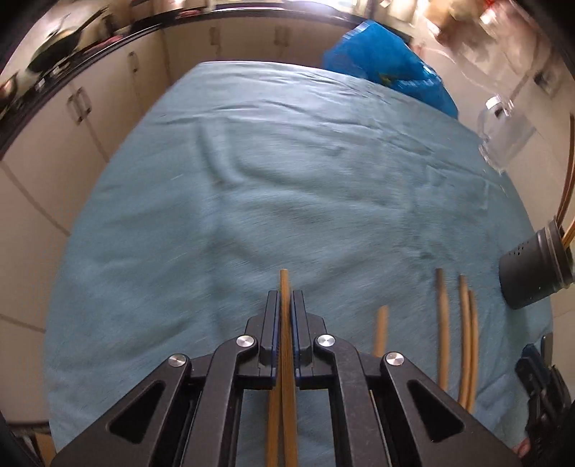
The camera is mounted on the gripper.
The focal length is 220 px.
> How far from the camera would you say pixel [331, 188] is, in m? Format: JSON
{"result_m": 0.179}
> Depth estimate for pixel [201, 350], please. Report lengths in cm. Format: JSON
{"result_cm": 11.2}
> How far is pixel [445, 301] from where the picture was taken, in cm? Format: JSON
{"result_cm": 14.2}
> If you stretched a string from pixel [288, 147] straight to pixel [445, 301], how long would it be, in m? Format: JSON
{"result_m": 0.196}
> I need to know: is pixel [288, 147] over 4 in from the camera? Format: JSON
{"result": true}
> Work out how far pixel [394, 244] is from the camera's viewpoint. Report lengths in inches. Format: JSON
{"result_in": 6.4}
